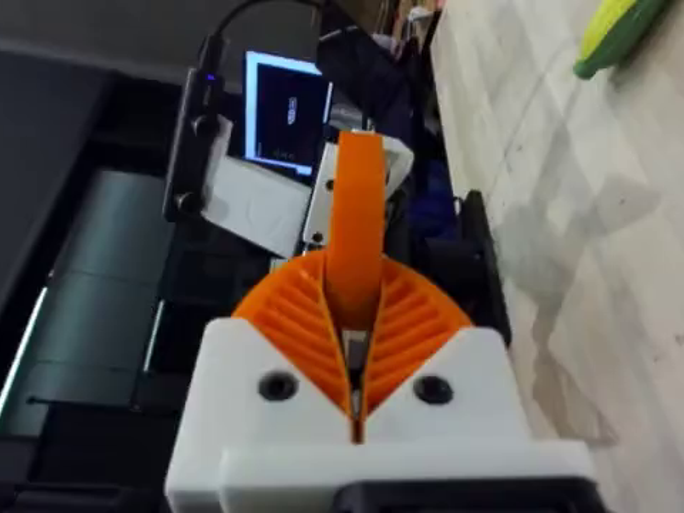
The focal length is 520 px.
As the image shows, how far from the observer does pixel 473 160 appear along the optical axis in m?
0.620

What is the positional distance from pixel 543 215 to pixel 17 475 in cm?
218.0

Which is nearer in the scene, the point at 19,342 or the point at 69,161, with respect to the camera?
the point at 19,342

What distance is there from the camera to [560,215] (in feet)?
1.353

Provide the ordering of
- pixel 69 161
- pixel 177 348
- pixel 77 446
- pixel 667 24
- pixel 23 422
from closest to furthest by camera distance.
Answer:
pixel 667 24
pixel 77 446
pixel 23 422
pixel 69 161
pixel 177 348

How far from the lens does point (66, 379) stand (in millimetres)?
3427

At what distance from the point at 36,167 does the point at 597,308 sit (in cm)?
317.3

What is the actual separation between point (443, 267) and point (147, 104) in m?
3.541

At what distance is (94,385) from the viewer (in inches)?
135.97

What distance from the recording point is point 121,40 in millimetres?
3379

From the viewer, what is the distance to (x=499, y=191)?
537 mm

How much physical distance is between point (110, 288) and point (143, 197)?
747 mm

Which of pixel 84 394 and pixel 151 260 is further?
pixel 151 260

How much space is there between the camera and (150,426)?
190.8 cm

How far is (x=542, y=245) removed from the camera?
0.437 metres

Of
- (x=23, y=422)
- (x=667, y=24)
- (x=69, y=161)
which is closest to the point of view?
(x=667, y=24)

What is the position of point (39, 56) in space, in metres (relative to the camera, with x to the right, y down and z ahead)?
(-2.016, -1.336, 3.436)

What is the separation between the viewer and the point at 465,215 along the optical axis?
1.922ft

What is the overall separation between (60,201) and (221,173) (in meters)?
2.824

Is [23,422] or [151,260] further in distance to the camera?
[151,260]

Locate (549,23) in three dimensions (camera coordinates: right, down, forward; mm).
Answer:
(191, -215, 477)

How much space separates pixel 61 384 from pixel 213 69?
141.77 inches

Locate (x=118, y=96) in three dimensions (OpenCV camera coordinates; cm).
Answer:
(-153.4, -110.5, 356.0)
